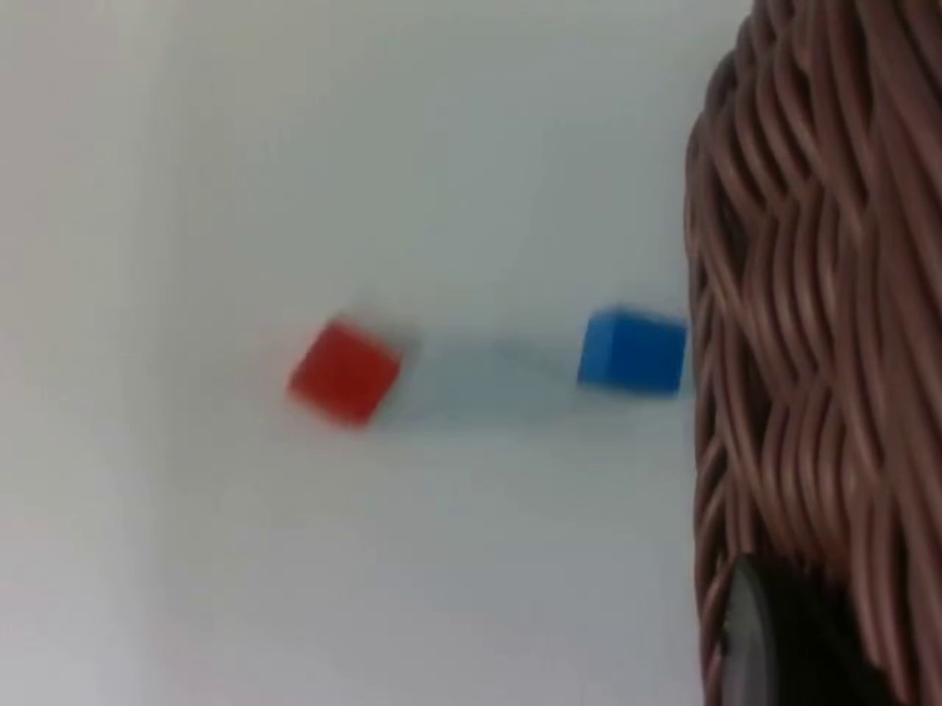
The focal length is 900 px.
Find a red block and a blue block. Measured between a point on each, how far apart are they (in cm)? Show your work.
Red block: at (343, 371), depth ≈ 29.4 cm
Blue block: at (632, 349), depth ≈ 32.3 cm
Difference across the image ≈ 9.9 cm
Depth difference = 32.3 − 29.4 = 2.9 cm
Total distance = √(difference across the image² + depth difference²) = √(9.9² + 2.9²) = 10.3 cm
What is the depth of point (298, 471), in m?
0.315
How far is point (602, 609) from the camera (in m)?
0.339
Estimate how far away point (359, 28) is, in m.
0.343
